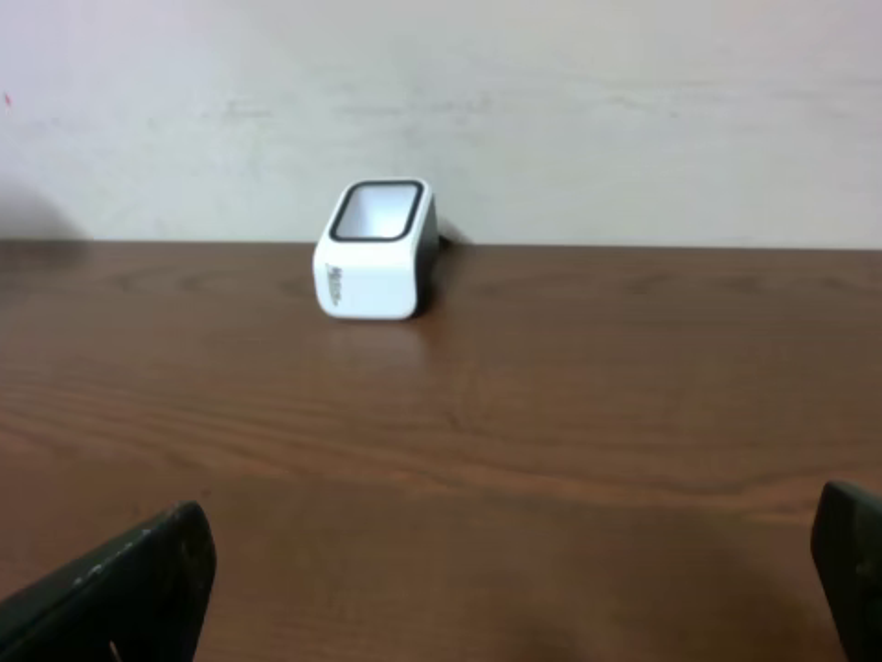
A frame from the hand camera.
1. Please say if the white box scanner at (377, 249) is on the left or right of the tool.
left
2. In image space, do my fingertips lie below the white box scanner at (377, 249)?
yes
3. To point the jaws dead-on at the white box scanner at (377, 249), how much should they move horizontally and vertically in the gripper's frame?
left: 0.099 metres, down: 0.068 metres
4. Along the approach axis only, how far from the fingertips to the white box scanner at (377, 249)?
roughly 0.383 metres
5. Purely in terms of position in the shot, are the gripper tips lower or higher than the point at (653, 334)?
lower
